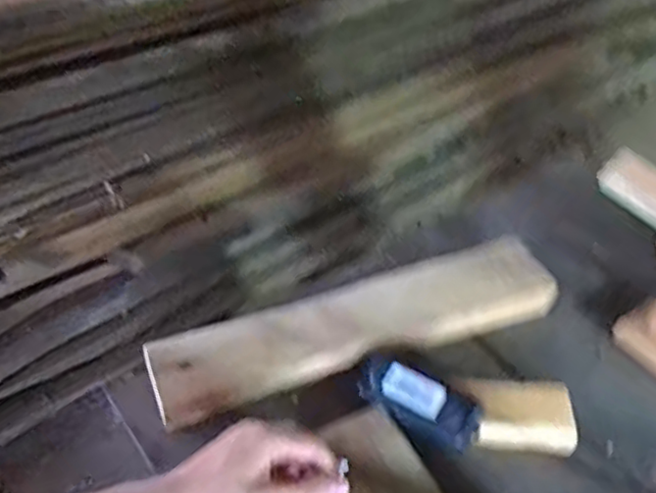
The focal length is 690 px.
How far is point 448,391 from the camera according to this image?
0.58 m

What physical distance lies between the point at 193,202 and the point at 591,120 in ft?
4.23

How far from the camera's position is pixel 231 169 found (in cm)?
149.4

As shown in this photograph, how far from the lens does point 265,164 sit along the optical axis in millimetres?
1538

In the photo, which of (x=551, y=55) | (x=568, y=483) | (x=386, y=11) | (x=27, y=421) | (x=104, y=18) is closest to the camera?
(x=568, y=483)

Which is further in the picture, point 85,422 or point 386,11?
point 386,11

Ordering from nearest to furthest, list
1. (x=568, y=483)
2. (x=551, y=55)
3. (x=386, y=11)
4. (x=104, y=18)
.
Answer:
(x=568, y=483) → (x=104, y=18) → (x=386, y=11) → (x=551, y=55)

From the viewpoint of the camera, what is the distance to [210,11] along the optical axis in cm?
146.6

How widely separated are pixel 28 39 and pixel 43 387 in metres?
0.69

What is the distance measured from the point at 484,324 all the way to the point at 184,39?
1.04 metres

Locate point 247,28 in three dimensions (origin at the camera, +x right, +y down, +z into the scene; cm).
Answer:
(-17.8, -48.1, 151.8)

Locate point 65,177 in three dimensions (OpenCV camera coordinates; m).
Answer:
(-0.518, -0.136, 1.330)

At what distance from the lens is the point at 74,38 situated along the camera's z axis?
1.39 meters

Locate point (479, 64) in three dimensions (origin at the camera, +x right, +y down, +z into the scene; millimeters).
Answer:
(404, -485, 1864)

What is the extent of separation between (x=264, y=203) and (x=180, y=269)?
246mm

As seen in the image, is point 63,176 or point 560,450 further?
point 63,176

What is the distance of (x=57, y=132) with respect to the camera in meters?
1.36

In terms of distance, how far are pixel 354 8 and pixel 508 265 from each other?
3.651 feet

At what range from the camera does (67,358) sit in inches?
52.19

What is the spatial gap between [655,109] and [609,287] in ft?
5.83

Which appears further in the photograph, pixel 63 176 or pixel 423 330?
pixel 63 176

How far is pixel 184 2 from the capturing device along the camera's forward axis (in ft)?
4.69

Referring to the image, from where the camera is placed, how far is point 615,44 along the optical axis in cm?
201.3
